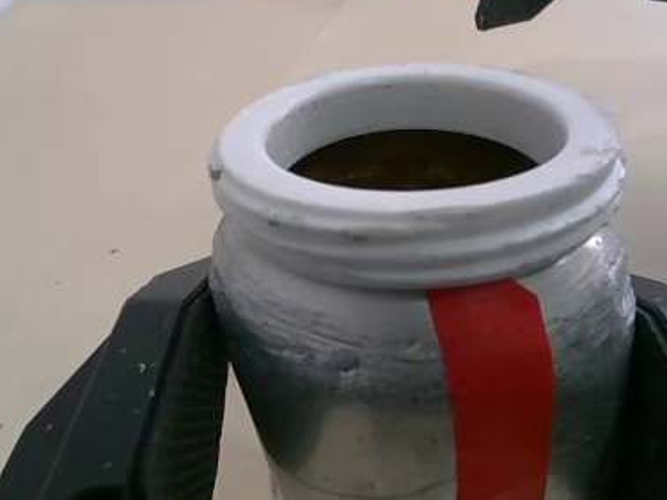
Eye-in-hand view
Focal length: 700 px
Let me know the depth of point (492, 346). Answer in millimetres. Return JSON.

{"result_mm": 63}

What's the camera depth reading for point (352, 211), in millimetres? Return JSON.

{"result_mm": 61}

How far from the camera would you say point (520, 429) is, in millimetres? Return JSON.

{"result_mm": 66}

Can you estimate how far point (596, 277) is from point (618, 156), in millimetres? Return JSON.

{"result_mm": 13}

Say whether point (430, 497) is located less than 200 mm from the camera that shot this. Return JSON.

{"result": true}

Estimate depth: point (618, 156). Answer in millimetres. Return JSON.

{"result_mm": 70}

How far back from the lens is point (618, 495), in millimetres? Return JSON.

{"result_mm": 81}

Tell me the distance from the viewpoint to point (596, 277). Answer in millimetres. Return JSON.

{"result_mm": 68}

